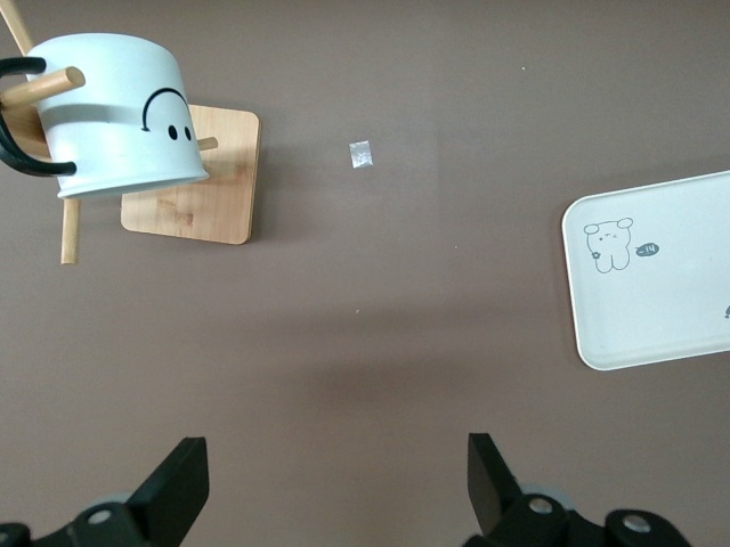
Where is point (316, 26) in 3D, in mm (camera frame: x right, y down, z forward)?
(-62, -297, 518)

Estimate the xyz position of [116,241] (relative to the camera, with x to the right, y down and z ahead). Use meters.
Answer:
(-0.318, -0.047, 0.555)

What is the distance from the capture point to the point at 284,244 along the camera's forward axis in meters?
0.549

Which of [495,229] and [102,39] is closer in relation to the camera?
[102,39]

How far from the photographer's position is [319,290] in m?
0.554

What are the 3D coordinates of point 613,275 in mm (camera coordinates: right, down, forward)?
(300, -4, 540)

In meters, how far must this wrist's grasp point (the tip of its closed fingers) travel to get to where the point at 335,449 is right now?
0.444

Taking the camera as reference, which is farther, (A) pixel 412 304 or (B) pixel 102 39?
(A) pixel 412 304

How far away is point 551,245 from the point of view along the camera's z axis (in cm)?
53.9

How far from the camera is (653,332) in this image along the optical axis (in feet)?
1.791

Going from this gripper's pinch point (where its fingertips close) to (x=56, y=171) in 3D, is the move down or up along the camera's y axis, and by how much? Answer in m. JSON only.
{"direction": "up", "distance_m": 0.121}

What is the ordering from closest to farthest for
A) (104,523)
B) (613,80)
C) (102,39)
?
(104,523)
(102,39)
(613,80)

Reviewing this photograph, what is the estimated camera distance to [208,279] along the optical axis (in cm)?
55.7

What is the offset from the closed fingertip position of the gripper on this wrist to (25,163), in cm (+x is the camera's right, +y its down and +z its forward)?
(-16.6, -12.1, 6.1)

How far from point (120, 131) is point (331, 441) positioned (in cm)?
45.1

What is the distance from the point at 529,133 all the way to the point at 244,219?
0.358 m

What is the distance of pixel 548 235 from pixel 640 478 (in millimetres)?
341

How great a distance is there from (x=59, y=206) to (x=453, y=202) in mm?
493

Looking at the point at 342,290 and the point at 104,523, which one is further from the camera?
the point at 342,290

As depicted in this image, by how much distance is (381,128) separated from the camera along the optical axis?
52.9cm

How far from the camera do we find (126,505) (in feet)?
0.362

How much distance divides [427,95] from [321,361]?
13.85 inches

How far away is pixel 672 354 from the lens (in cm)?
54.8

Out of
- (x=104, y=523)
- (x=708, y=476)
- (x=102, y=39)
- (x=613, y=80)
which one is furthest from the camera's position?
(x=708, y=476)

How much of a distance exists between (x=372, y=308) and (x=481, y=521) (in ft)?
1.405

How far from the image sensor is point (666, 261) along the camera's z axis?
1.759 feet

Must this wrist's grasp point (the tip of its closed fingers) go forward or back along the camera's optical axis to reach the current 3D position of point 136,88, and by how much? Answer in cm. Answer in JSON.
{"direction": "forward", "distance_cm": 8.7}
